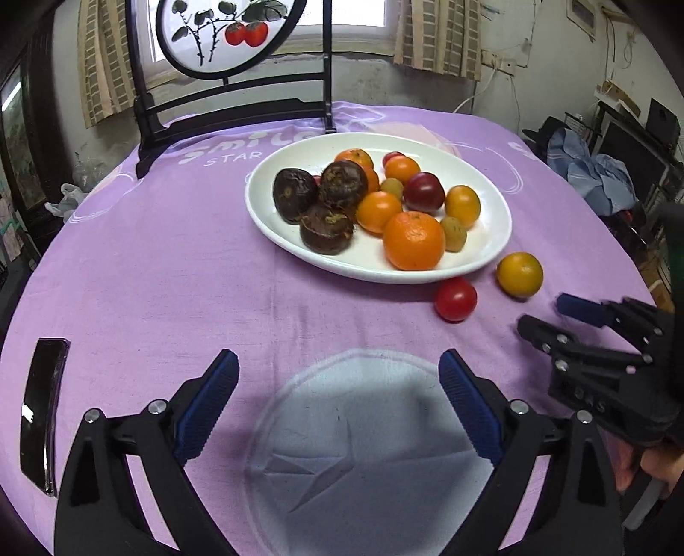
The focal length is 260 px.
Q1. Need depth of point (x=395, y=215) from the camera. (Unit: metres)
A1. 0.180 m.

Q2. the depth at point (x=452, y=221) in metres?
A2. 0.197 m.

Q3. Which is the closer of the two, point (x=487, y=411) or point (x=237, y=175)?
A3. Point (x=487, y=411).

